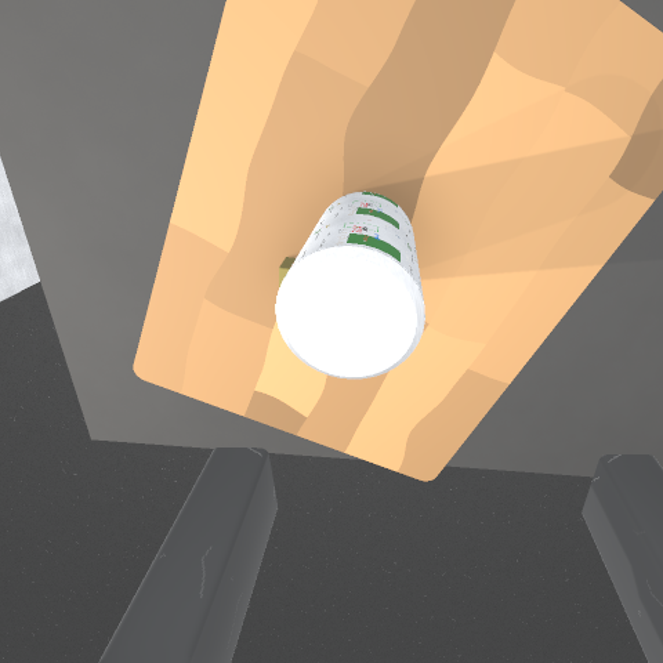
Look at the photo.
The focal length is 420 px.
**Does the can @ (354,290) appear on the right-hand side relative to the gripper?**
no

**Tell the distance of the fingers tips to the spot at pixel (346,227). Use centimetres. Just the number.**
12.8

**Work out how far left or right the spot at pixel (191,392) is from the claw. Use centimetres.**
18.2 to the left

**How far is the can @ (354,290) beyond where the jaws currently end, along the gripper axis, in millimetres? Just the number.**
85

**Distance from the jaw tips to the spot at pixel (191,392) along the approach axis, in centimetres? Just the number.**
20.7

